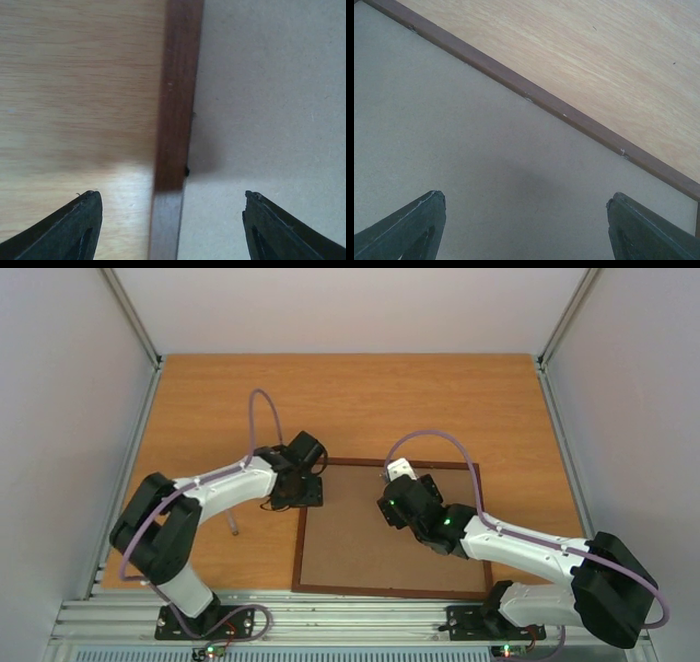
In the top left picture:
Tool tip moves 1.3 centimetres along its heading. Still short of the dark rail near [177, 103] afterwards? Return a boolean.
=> True
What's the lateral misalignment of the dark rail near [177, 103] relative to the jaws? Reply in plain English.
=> Something like 0.2 centimetres to the right.
